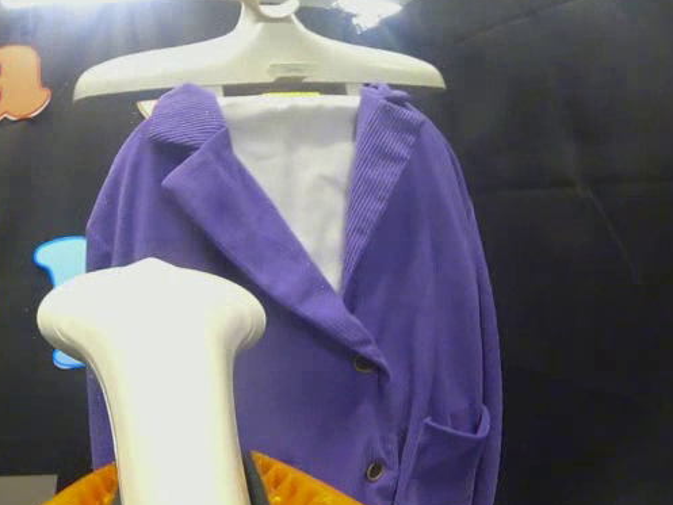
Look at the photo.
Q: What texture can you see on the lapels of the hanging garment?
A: Ribbed, corduroy-like lines
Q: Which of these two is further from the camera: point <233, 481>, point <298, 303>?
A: point <298, 303>
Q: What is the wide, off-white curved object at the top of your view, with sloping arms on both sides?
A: A clothes hanger
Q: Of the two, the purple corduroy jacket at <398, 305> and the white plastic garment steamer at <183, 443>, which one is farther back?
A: the purple corduroy jacket
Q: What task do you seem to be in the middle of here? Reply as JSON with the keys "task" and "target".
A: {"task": "steaming a garment", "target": "purple jacket on a hanger"}
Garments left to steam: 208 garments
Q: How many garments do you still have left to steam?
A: I have 208 garments left to steam.
